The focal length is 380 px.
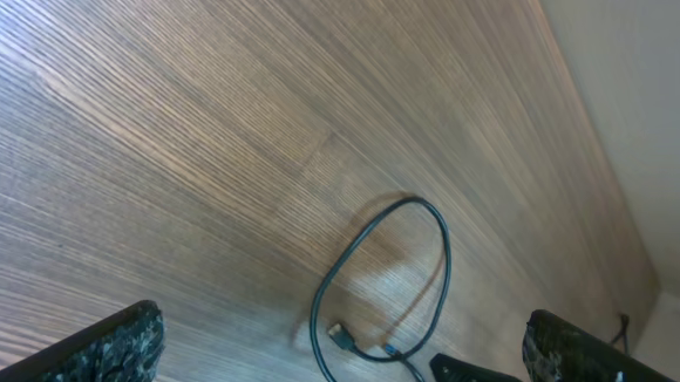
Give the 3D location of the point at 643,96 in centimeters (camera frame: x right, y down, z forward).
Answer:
(37.4, -11.6, 45.5)

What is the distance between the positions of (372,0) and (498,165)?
0.241m

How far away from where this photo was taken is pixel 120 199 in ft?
0.786

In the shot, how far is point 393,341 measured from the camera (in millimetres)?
398

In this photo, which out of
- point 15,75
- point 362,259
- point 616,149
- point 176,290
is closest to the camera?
point 15,75

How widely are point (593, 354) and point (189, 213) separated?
9.69 inches

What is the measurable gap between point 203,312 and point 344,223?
132 mm

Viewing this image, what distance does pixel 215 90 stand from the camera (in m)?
0.257

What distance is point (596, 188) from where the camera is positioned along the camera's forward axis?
0.582 m

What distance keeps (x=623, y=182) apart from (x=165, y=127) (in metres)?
0.693

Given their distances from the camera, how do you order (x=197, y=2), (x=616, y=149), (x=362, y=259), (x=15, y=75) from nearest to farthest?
(x=15, y=75)
(x=197, y=2)
(x=362, y=259)
(x=616, y=149)

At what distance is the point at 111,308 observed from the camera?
0.815 feet

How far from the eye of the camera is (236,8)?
25.5 cm

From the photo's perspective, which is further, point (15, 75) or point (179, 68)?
point (179, 68)

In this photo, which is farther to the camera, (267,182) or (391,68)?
(391,68)

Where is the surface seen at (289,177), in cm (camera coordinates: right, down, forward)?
(-4.0, -1.0, 29.9)

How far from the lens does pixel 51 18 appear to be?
8.12 inches

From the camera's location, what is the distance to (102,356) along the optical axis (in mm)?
74

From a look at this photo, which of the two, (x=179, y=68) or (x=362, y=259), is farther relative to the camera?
(x=362, y=259)

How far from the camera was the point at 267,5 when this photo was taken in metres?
0.265

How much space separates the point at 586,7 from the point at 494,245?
0.932 feet

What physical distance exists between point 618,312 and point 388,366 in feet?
1.972

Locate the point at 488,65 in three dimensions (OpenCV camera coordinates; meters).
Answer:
(0.157, -0.134, 0.398)
